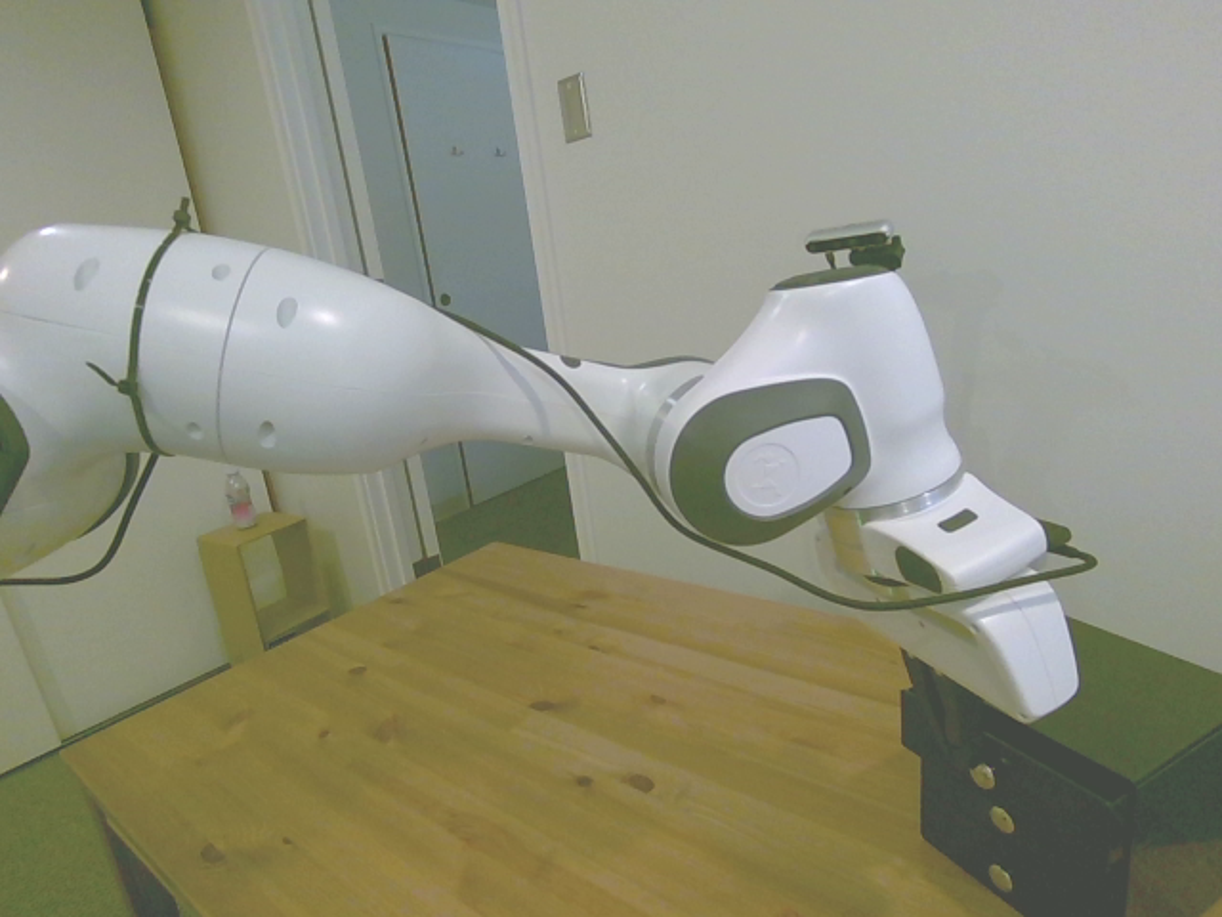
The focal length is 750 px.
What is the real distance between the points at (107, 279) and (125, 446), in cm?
7.7
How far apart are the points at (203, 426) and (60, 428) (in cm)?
5.7
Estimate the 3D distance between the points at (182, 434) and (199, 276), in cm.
7.1
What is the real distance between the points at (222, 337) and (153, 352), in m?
0.028
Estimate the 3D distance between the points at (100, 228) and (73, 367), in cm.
6.7
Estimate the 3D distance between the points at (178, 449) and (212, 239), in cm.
9.9
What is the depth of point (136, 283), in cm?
31.8
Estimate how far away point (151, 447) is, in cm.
34.9
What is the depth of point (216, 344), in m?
0.321
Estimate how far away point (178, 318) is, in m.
0.318
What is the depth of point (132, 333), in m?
0.315
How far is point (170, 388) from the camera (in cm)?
32.3
